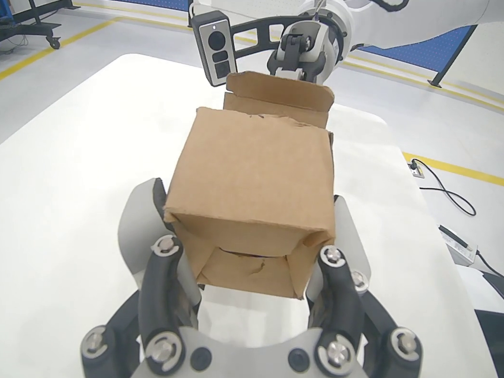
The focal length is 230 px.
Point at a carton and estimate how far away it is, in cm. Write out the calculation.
Position in the image: (250, 171)
Edge pixels: (175, 169), (333, 196)
Apparent span = √((333 - 175)² + (196 - 169)²) = 160 px
Physical span ≈ 7.0 cm
Distance from the camera = focal length · physical span / apparent span = 230 · 7.0 / 160 = 10.1 cm
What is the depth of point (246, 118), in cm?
12.1
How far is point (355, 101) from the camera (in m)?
1.995
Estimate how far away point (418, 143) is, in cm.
169.6
